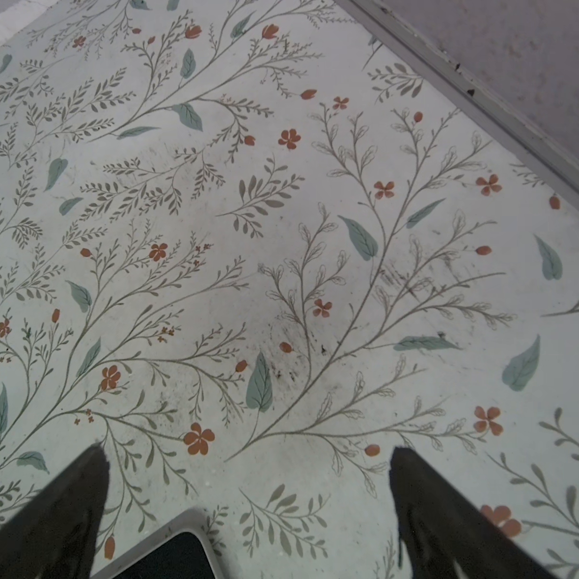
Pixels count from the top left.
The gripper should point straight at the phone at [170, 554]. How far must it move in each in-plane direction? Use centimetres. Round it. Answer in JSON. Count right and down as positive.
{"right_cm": -5, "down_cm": 13}
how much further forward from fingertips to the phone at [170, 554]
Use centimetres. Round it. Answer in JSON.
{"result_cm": 4}
